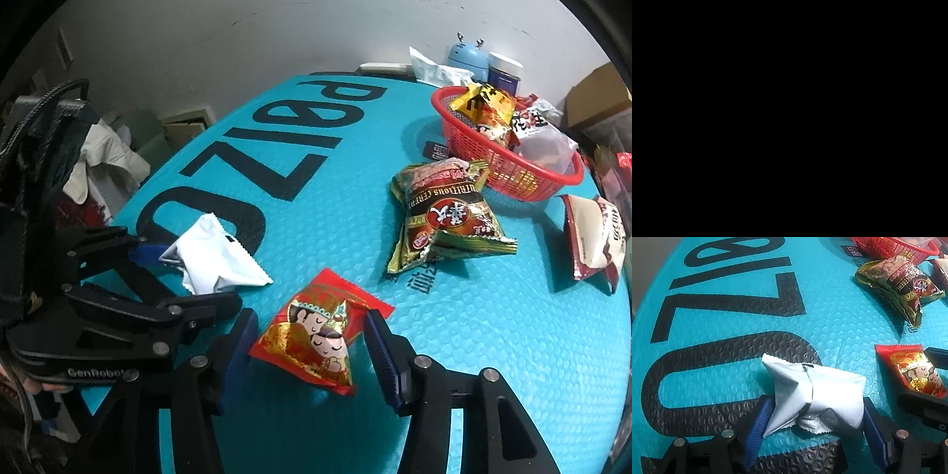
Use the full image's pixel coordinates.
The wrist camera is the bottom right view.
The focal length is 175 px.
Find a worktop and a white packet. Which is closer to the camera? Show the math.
Worktop: pixel (746, 304), depth ≈ 16.4 cm
White packet: pixel (814, 392), depth ≈ 9.1 cm
Compare the depths: 9.1 < 16.4
Answer: white packet
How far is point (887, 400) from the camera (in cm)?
13.3
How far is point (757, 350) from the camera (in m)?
0.142
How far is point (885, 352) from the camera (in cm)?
14.7
